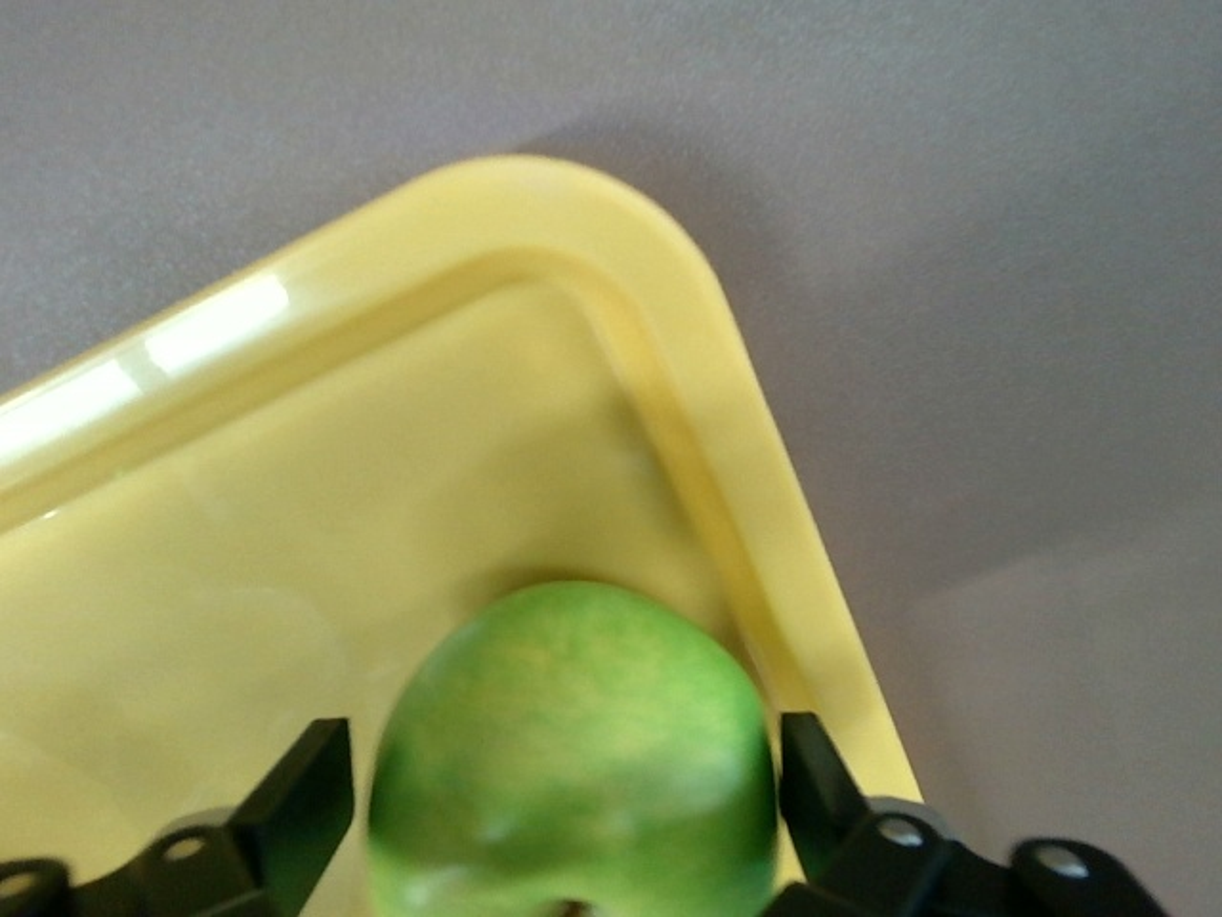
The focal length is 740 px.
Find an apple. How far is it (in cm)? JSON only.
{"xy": [575, 747], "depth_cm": 12.2}
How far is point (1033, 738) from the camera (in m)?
0.204
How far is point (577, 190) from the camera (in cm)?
11.4
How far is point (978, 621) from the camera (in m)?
0.187
